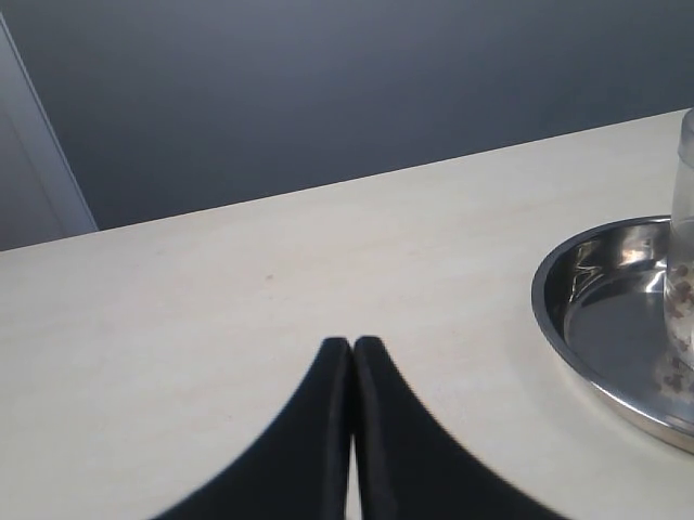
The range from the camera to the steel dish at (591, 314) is 41cm.
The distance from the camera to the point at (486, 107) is 95cm.
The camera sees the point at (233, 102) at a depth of 87cm.
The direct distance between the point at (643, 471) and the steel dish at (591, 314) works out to 13cm.
